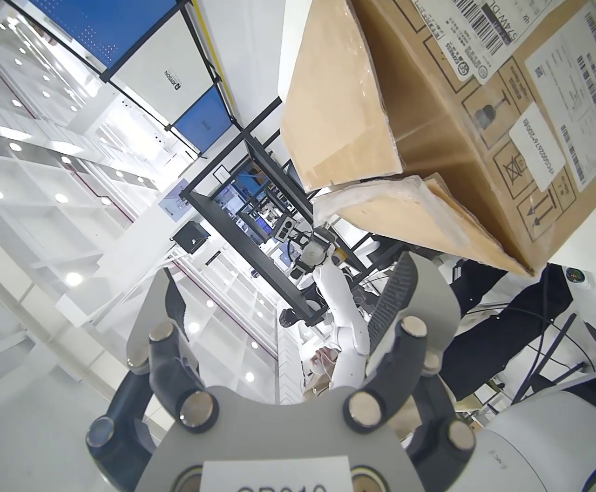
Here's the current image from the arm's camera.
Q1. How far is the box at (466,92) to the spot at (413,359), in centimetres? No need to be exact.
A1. 14 cm

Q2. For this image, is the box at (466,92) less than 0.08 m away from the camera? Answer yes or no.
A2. No

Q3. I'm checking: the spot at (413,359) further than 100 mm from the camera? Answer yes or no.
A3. No

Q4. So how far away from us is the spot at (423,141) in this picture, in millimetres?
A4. 143 mm

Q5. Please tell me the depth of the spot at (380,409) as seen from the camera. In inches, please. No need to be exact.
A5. 2 in

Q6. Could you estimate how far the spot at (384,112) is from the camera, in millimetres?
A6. 115 mm

